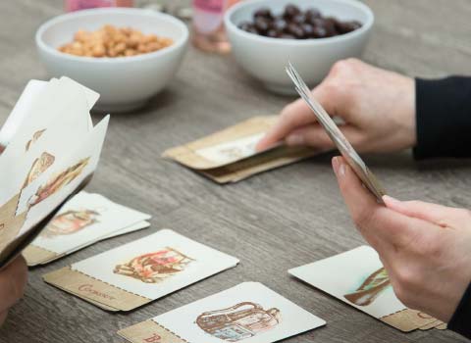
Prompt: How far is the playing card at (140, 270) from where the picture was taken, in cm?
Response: 84 cm or so.

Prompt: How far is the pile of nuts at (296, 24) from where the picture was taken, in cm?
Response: 108 cm or so.

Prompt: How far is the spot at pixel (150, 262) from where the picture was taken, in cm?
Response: 85 cm or so.

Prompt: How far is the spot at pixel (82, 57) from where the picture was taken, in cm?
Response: 102 cm or so.

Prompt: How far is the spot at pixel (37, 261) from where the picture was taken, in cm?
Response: 85 cm or so.

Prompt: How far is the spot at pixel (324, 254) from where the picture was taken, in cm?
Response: 86 cm or so.

